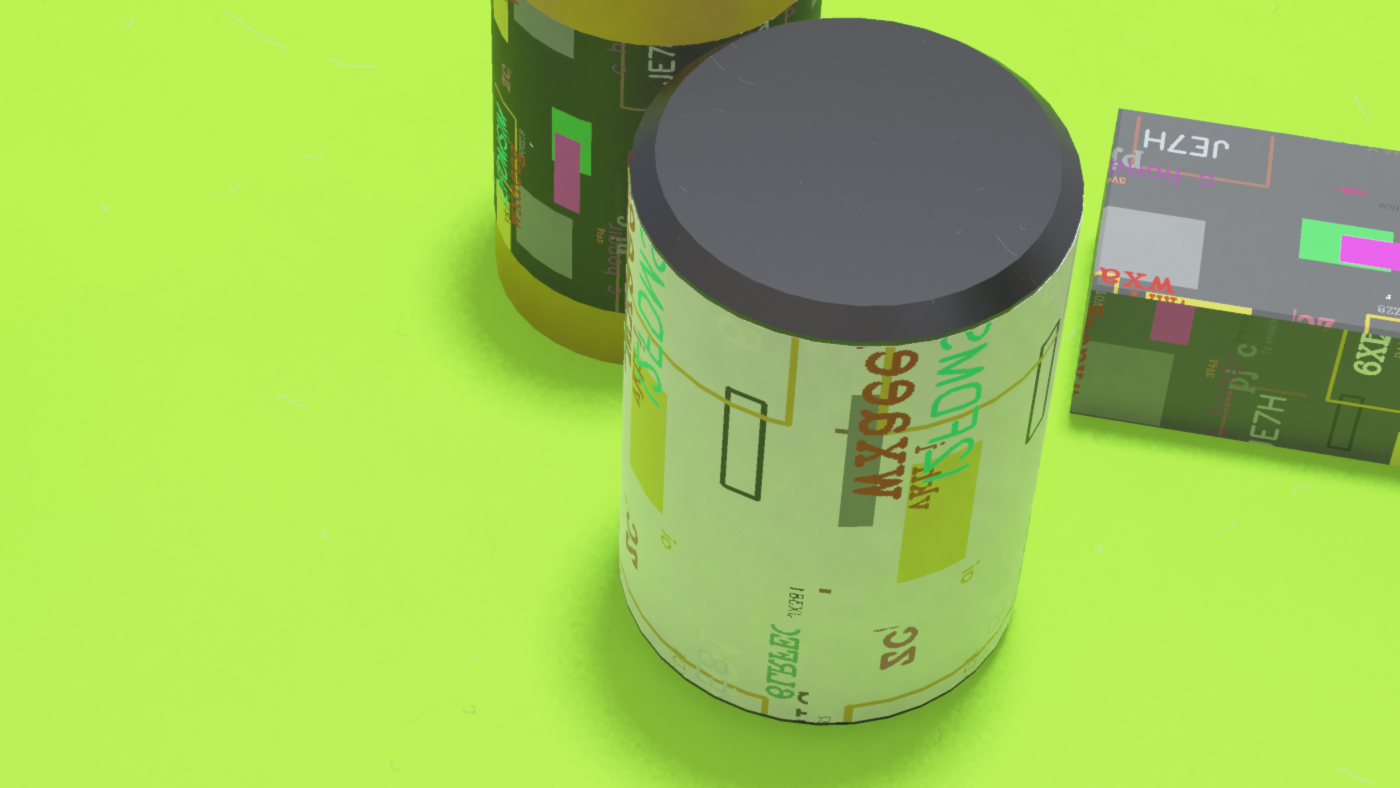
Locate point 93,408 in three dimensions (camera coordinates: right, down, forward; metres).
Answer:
(-0.117, 0.003, 0.646)

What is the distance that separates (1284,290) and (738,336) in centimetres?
14.3

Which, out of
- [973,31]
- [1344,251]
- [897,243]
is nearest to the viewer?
[897,243]

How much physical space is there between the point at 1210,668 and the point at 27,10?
291mm

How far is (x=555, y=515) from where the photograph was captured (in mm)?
632

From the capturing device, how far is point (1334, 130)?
708 millimetres

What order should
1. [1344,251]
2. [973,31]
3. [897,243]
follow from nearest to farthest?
[897,243], [1344,251], [973,31]

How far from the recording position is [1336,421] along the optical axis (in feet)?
2.100

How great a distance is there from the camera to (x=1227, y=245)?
2.078 ft

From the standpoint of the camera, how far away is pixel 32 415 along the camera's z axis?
644mm

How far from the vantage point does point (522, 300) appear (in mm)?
661

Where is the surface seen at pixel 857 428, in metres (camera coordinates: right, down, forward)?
(0.025, 0.006, 0.536)

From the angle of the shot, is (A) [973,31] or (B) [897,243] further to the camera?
(A) [973,31]

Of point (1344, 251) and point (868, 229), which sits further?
point (1344, 251)

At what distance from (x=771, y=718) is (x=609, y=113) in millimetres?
113

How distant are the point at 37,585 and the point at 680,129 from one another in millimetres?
160

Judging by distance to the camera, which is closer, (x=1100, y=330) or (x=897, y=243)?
(x=897, y=243)

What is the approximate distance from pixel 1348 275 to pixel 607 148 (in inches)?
5.56

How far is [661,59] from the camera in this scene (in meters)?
0.595

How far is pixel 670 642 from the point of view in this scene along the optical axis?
0.599 m

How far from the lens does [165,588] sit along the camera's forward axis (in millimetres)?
618

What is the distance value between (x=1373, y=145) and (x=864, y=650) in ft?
0.636

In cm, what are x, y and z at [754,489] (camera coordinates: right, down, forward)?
(0.9, 1.6, 55.3)
